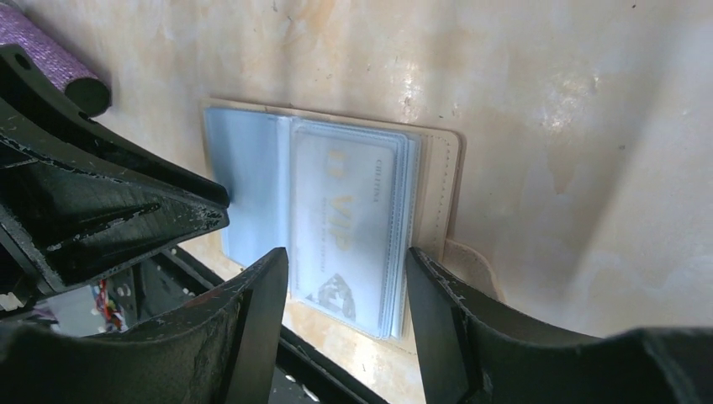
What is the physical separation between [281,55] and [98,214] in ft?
0.379

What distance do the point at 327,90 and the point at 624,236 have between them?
0.125 metres

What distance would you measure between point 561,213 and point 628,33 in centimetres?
5.4

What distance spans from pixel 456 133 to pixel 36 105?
0.187m

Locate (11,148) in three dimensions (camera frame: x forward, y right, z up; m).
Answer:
(0.140, -0.134, 0.022)

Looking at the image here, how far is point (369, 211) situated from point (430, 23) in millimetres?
77

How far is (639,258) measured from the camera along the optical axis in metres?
0.107

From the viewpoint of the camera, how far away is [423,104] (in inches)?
5.43

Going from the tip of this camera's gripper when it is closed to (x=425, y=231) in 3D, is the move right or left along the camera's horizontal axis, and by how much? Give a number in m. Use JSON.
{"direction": "right", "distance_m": 0.032}

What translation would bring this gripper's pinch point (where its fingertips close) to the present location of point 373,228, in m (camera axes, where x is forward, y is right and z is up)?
(0.009, 0.011, 0.010)

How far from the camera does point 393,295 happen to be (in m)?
0.162

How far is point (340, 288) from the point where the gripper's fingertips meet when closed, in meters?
0.035

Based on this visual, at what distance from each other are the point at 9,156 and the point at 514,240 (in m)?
0.195

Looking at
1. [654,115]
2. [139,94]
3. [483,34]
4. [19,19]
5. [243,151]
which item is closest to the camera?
[654,115]

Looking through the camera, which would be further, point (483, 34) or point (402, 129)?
point (402, 129)

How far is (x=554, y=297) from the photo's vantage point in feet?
0.408

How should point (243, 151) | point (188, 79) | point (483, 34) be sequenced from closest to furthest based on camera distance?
point (483, 34) < point (243, 151) < point (188, 79)

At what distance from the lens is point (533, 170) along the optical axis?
0.393 ft

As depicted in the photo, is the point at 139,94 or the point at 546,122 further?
the point at 139,94

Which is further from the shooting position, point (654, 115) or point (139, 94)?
point (139, 94)

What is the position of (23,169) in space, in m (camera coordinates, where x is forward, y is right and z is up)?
(0.151, -0.140, 0.015)

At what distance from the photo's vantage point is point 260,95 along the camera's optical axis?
0.631ft

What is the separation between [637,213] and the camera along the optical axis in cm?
10.5

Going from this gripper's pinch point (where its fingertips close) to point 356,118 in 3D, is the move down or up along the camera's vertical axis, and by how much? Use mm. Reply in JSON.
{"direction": "up", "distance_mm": 58}

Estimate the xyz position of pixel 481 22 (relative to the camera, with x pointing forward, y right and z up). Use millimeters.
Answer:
(119, 41, 60)

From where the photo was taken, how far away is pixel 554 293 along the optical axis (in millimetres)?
124

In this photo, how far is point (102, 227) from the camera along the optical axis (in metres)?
0.169
